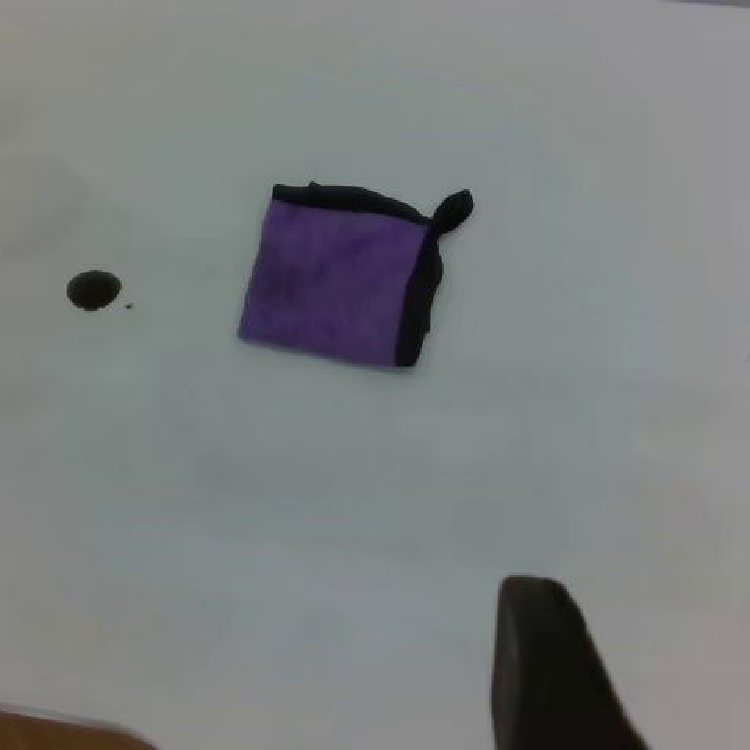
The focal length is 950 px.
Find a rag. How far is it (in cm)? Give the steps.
Pixel: (333, 282)
Endpoints: (259, 244), (439, 283)
Size in the image = sqrt((439 - 259)^2 + (283 - 244)^2) = 184 px
Physical size ≈ 11.6 cm
Depth = focal length * physical size / size in the image = 950 * 11.6 / 184 = 59.9 cm
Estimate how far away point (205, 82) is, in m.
0.695
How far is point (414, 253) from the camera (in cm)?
58.8
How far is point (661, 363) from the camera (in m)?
0.550
